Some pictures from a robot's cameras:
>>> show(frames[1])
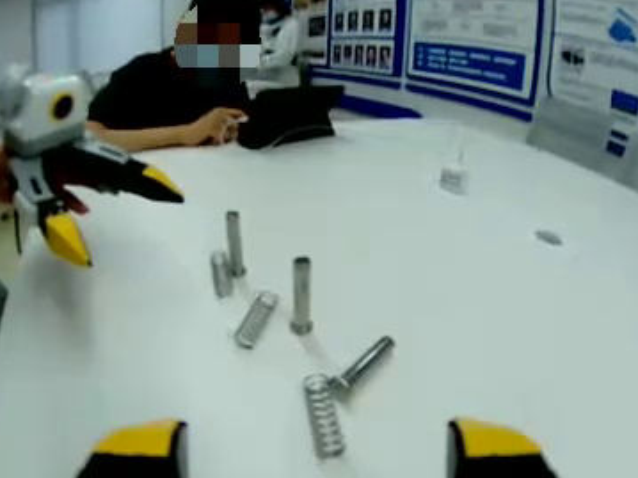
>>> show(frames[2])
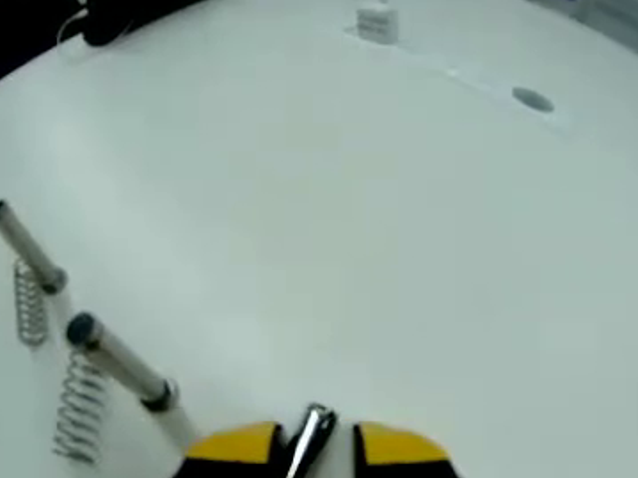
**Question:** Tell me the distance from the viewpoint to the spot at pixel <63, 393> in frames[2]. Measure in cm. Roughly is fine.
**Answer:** 12 centimeters

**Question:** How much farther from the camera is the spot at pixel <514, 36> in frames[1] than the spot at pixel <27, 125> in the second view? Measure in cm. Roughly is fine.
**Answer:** 155 centimeters

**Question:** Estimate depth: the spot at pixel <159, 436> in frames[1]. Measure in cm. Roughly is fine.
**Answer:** 9 centimeters

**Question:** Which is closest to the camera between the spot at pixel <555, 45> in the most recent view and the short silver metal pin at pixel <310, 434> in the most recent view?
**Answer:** the short silver metal pin at pixel <310, 434> in the most recent view

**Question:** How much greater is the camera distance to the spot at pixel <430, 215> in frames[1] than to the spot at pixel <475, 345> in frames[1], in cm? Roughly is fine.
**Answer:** 20 centimeters

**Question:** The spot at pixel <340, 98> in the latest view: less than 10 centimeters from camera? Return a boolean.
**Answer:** false

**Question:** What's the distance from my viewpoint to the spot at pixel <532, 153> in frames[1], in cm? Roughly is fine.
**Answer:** 85 centimeters

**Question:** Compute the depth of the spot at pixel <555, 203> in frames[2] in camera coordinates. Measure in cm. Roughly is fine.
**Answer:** 19 centimeters

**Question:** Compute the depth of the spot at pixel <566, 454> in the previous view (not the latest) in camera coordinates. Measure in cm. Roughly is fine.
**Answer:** 16 centimeters

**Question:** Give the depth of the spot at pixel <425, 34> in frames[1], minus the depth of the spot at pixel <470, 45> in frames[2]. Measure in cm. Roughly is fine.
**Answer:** 211 centimeters

